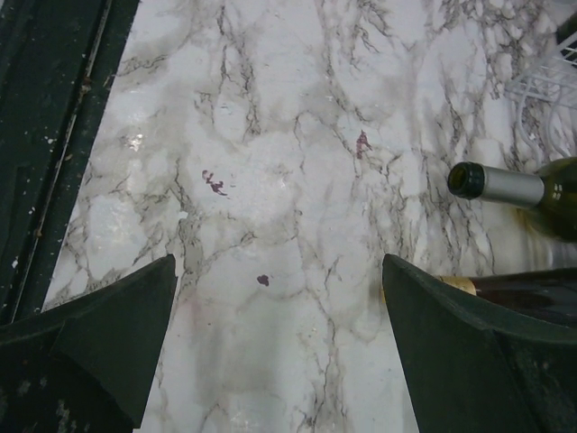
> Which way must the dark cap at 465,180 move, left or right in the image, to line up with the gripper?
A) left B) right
A
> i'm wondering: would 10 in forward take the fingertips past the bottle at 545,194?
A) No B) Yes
B
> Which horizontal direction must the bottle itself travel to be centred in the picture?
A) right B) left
B
